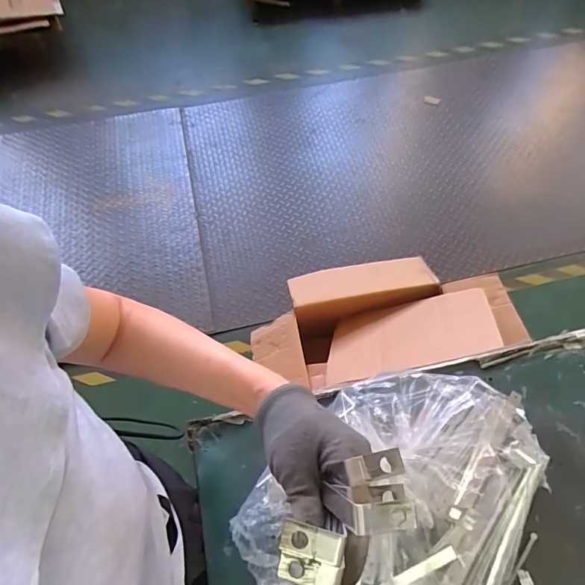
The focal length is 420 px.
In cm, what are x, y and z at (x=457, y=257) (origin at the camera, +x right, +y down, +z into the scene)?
(68.2, -14.4, 175.0)

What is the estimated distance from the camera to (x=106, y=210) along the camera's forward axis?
6.109ft

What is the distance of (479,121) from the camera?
86.81 inches

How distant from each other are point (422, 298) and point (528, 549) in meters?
0.80

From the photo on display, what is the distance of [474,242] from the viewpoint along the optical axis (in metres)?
1.84

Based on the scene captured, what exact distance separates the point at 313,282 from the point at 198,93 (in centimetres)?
155.1

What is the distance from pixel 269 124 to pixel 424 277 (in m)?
1.26

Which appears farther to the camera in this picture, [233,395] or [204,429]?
[204,429]

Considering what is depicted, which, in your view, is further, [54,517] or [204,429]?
[204,429]

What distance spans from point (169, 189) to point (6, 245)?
178.3 cm

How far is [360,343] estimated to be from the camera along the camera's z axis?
4.195 feet

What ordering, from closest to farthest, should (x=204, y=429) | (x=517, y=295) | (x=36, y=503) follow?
(x=36, y=503) → (x=204, y=429) → (x=517, y=295)

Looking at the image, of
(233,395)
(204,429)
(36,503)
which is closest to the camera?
(36,503)

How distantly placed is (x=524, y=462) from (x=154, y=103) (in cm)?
238.8

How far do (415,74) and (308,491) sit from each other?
264.4 centimetres

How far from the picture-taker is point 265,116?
7.097ft

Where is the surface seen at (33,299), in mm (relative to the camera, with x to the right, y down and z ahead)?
(-154, 4, 252)

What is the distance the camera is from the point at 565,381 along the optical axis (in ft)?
2.25

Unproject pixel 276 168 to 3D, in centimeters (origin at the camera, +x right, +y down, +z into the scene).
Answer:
(-7.5, -58.4, 198.6)

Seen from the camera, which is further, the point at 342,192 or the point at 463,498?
the point at 342,192

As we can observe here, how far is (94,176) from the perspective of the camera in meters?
1.99

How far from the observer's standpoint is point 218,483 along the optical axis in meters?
0.61

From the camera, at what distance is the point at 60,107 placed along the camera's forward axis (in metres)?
2.24
